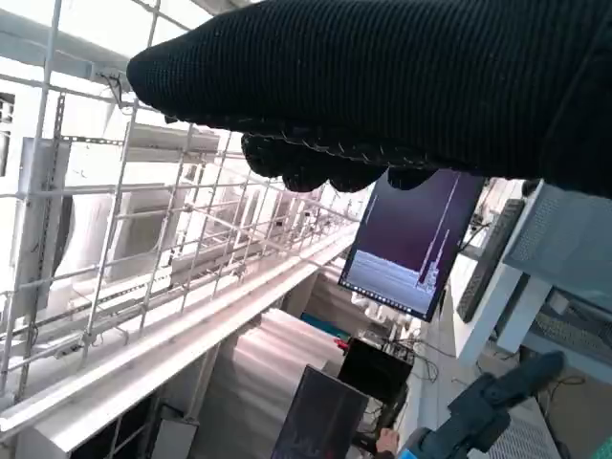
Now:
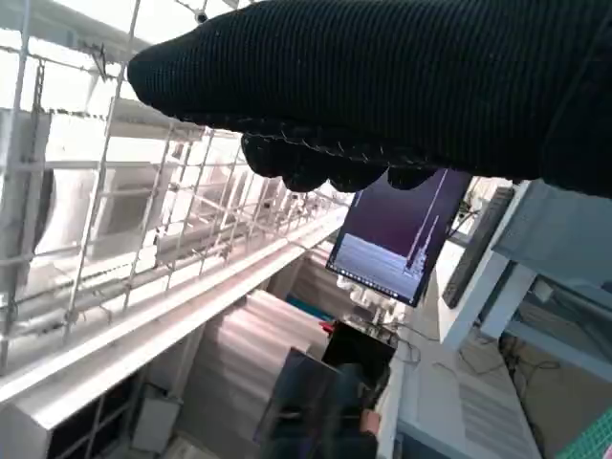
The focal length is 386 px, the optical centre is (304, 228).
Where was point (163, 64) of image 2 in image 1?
on the gripper
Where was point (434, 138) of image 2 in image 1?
on the gripper
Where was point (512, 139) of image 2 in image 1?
on the gripper
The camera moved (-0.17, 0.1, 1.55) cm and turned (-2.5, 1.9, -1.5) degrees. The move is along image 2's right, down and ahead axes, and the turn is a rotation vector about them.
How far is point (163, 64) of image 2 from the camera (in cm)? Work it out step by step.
Same point in image 1: it moves with the camera, so can't triangulate
Depth by eye ≈ 7.4 cm
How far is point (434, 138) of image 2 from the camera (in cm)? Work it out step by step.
Same point in image 1: it moves with the camera, so can't triangulate
Depth by eye ≈ 5.7 cm
